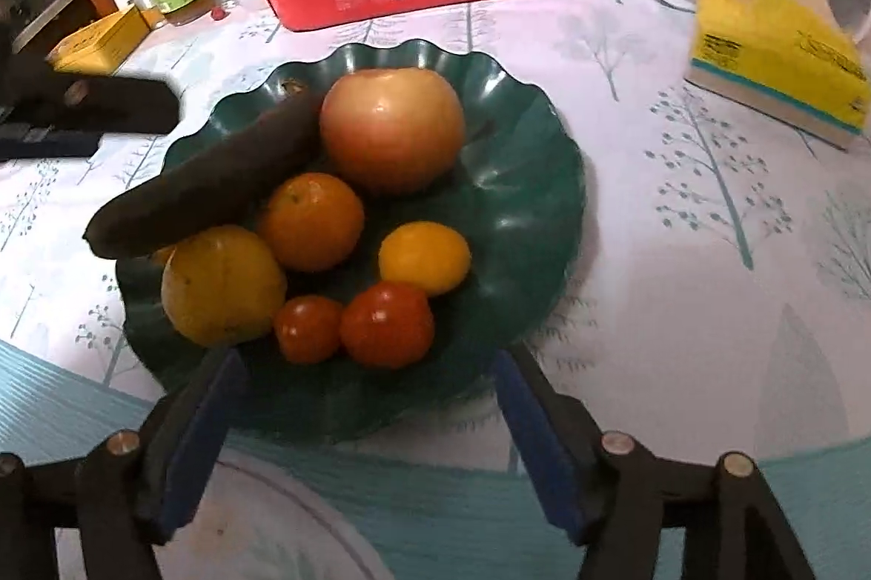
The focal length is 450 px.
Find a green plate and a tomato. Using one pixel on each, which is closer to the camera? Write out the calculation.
Green plate: pixel (513, 192), depth ≈ 20.2 cm
Tomato: pixel (385, 329), depth ≈ 15.6 cm
Comparison: 15.6 < 20.2
Answer: tomato
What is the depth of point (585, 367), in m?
0.157
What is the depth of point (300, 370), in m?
0.181
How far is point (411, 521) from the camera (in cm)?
14.0
